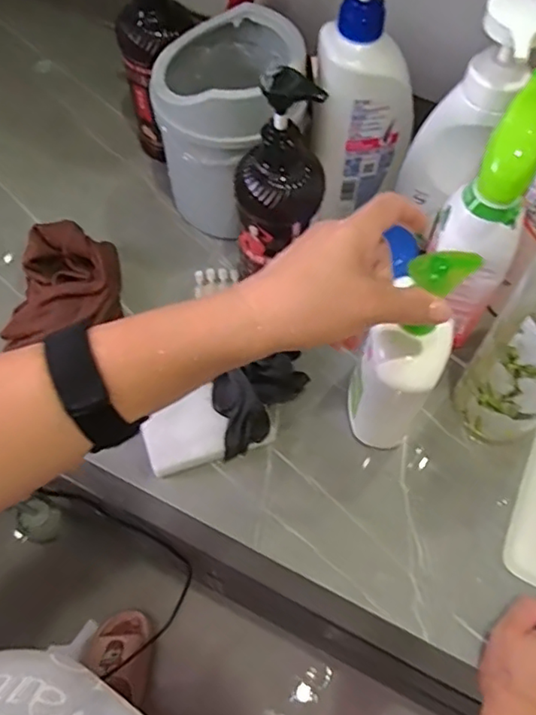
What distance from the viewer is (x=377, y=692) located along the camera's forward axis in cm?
107.4

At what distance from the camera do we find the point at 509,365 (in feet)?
1.352

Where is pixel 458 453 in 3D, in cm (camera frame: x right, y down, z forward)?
(16.2, 8.2, 49.2)

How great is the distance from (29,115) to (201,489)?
1.610 ft

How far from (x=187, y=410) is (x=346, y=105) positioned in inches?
11.26

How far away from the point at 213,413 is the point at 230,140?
22.4cm

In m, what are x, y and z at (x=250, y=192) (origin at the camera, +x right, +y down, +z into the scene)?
(-0.013, -0.127, 0.463)

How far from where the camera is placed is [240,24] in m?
0.536

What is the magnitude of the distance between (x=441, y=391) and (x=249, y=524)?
209 millimetres

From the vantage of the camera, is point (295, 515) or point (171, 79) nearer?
point (295, 515)

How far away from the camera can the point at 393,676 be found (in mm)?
828

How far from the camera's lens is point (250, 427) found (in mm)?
476

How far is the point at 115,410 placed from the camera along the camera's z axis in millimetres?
306

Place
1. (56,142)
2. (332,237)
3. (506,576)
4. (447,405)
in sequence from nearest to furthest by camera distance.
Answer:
(332,237) < (506,576) < (447,405) < (56,142)

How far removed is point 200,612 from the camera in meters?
1.351

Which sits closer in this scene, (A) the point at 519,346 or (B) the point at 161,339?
(B) the point at 161,339

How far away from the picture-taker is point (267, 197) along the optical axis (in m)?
0.469

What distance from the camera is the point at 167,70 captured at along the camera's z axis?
54.1 cm

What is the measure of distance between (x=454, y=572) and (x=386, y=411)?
0.137m

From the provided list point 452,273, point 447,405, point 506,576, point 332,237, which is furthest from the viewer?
point 447,405

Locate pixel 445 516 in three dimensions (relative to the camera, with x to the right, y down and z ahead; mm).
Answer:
(143, 128, 465)

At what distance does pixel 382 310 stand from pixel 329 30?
0.953 ft
